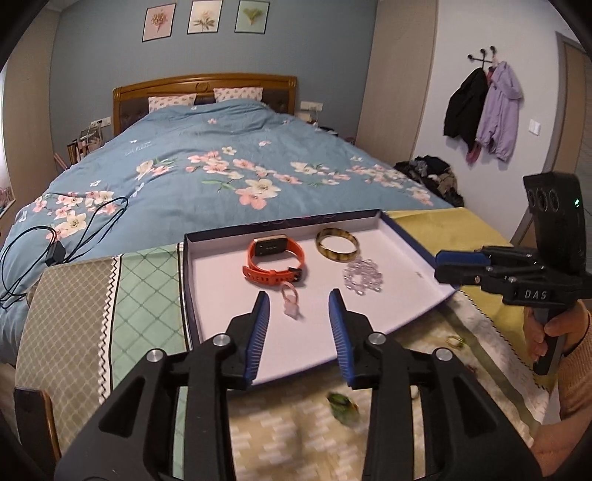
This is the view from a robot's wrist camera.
**Question:** Is the orange watch @ column 274, row 261 nearer the camera than the small pink charm @ column 289, row 302, or is it the reverse?
(1) the orange watch
(2) the small pink charm
**Answer:** (2) the small pink charm

**Question:** which one is more distant the shallow box lid @ column 413, row 245 or point column 150, row 92
(1) point column 150, row 92
(2) the shallow box lid @ column 413, row 245
**Answer:** (1) point column 150, row 92

**Question:** distance between the small pink charm @ column 289, row 302 and the orange watch @ column 274, row 261?
(1) 47 mm
(2) 71 mm
**Answer:** (2) 71 mm

**Question:** the depth at point column 162, row 252?
(1) 355 mm
(2) 251 mm
(3) 706 mm
(4) 500 mm
**Answer:** (2) 251 mm

**Question:** Estimate the distance between the camera and point column 231, row 200.
(1) 482 mm
(2) 284 mm
**Answer:** (1) 482 mm

**Question:** Is point column 471, row 174 nearer to the camera than point column 174, row 305, or the other way round?
(1) point column 174, row 305
(2) point column 471, row 174
**Answer:** (1) point column 174, row 305

